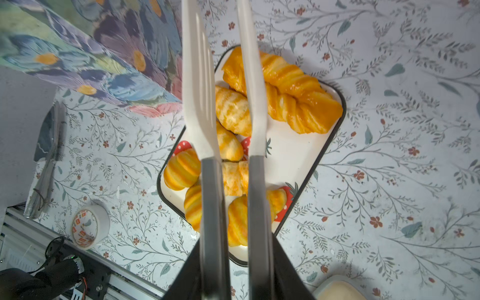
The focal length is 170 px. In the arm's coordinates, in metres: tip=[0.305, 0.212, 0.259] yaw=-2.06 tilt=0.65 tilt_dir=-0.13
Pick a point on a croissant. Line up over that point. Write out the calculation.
Croissant: pixel (182, 169)
Spot straight below the gripper: (239, 242)
Error right in the image ≈ -0.164 m
Error up in the image ≈ 0.042 m
Image right, in the arm's axes = (cos(yaw), sin(yaw)) = (cos(-2.06), sin(-2.06)) = (-0.470, -0.883)
Image up, in the arm's axes = (-sin(yaw), cos(yaw)) = (0.883, -0.470)
Move = error right · image right + error up · image up = -0.164 · (-0.470, -0.883) + 0.042 · (0.883, -0.470) = (0.114, 0.125) m
New position = tip + move = (0.305, 0.212) + (0.114, 0.125) = (0.419, 0.337) m
Distance to move = √(0.114² + 0.125²) = 0.169 m
Lined up before the move (within 0.02 m)? 0.169 ≥ 0.02, so no
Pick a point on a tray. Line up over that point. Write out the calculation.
Tray: pixel (292, 155)
Spot straight below the gripper: (239, 242)
Error right in the image ≈ 0.043 m
Error up in the image ≈ 0.068 m
Image right, in the arm's axes = (cos(yaw), sin(yaw)) = (cos(-2.06), sin(-2.06)) = (-0.470, -0.883)
Image up, in the arm's axes = (-sin(yaw), cos(yaw)) = (0.883, -0.470)
Move = error right · image right + error up · image up = 0.043 · (-0.470, -0.883) + 0.068 · (0.883, -0.470) = (0.040, -0.070) m
New position = tip + move = (0.305, 0.212) + (0.040, -0.070) = (0.345, 0.142) m
Distance to move = √(0.040² + (-0.070)²) = 0.081 m
Lined up before the move (within 0.02 m)? 0.081 ≥ 0.02, so no
